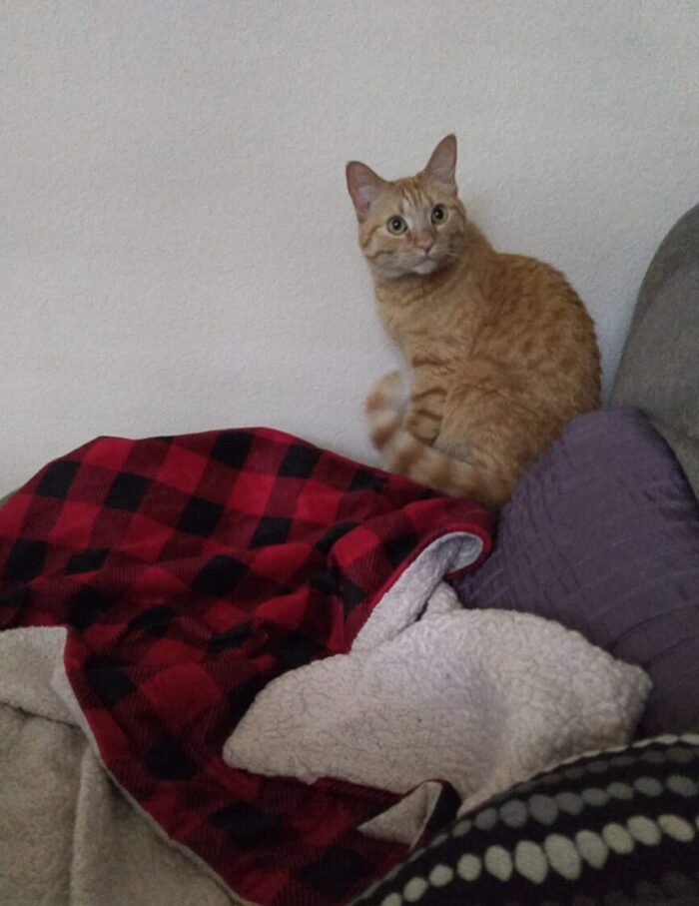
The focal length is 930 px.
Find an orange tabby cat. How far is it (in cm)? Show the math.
Position in the image: (466, 339)
Edge pixels: (412, 177), (511, 491)
Size in pixels = √((511 - 412)² + (491 - 177)²) = 329 px
True size ≈ 32.0 cm
Distance = focal length × true size / size in pixels = 930 × 32.0 / 329 = 90.5 cm
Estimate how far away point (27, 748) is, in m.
0.71
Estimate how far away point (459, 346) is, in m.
0.94
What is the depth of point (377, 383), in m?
1.00
